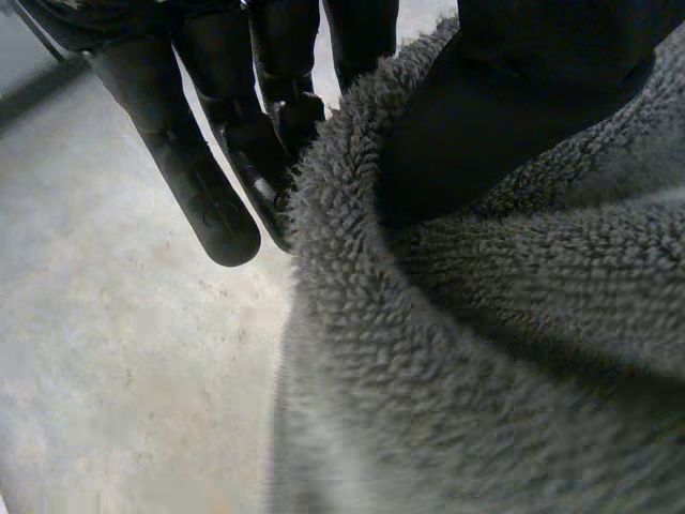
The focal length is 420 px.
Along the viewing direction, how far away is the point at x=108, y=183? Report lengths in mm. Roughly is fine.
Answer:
Roughly 959 millimeters.
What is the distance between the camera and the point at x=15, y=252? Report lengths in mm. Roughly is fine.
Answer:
About 915 millimeters.
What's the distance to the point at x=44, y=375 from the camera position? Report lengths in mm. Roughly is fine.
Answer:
730 millimeters from the camera.
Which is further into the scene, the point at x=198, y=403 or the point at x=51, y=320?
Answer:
The point at x=51, y=320, I'd say.
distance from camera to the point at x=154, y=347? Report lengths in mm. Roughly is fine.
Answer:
It's about 699 millimeters away.
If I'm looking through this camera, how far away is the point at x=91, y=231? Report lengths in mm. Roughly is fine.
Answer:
That's 890 millimeters.
